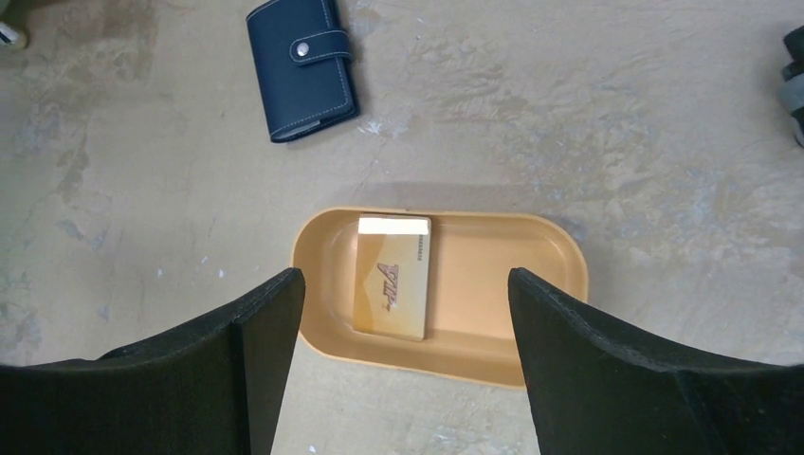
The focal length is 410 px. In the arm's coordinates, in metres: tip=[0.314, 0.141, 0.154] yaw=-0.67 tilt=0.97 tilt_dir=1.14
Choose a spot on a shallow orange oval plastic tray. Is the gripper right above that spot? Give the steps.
Shallow orange oval plastic tray: at (484, 244)
Going straight down, the gripper lands at: (474, 264)
Error right in the picture ≈ 0.006 m
Error up in the picture ≈ 0.014 m
Picture right, in the arm's axes = (cos(yaw), sin(yaw)) = (cos(-0.67), sin(-0.67)) = (0.784, -0.621)
Picture up, in the arm's axes = (-sin(yaw), cos(yaw)) = (0.621, 0.784)
Move = error right · picture right + error up · picture up = 0.006 · (0.784, -0.621) + 0.014 · (0.621, 0.784) = (0.013, 0.007) m
Target = tip + move = (0.314, 0.141) + (0.013, 0.007) = (0.327, 0.148) m
Distance to move = √(0.013² + 0.007²) = 0.015 m
Lined up (within 0.02 m)? 0.015 < 0.02, so yes
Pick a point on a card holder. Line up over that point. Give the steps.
Card holder: at (297, 35)
Going straight down, the gripper lands at: (474, 264)
Error right in the picture ≈ -0.128 m
Error up in the picture ≈ 0.169 m
Picture right, in the arm's axes = (cos(yaw), sin(yaw)) = (cos(-0.67), sin(-0.67)) = (0.784, -0.621)
Picture up, in the arm's axes = (-sin(yaw), cos(yaw)) = (0.621, 0.784)
Move = error right · picture right + error up · picture up = -0.128 · (0.784, -0.621) + 0.169 · (0.621, 0.784) = (0.005, 0.212) m
Target = tip + move = (0.314, 0.141) + (0.005, 0.212) = (0.319, 0.353) m
Distance to move = √(0.005² + 0.212²) = 0.212 m
Lined up before moving (within 0.02 m)? 0.212 ≥ 0.02, so no
